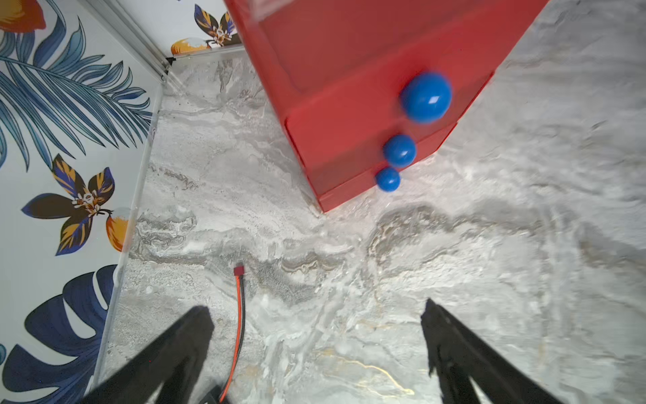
> Find the distance between the point at <158, 226> and the point at <229, 149>. Answer in cm.
16.3
> Guess how far the point at <108, 271> is from the lens. Answer in cm.
34.8
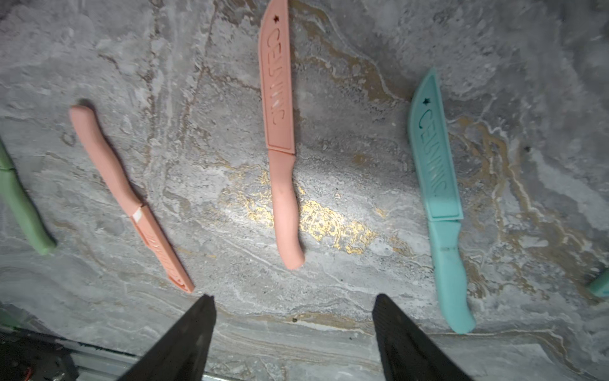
> Find the distance between the point at <256, 63> and the point at <120, 104>. Answer in cm.
11.2
> Guess how far the point at <120, 104> is from the lens. Answer in cm.
16.2
